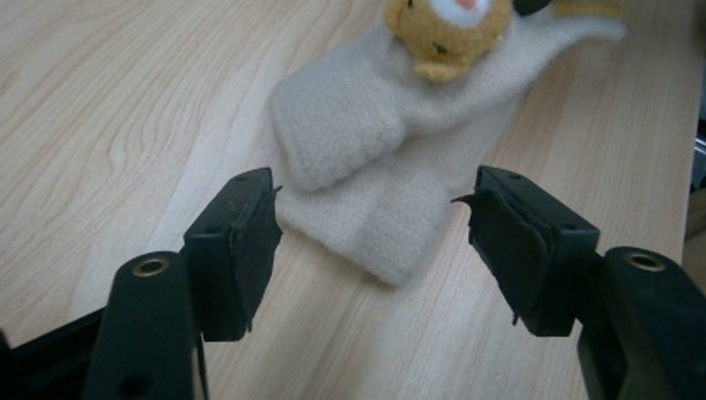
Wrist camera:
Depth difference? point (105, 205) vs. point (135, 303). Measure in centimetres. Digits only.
10.6

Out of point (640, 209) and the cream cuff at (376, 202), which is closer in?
cream cuff at (376, 202)

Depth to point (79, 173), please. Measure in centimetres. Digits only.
17.2

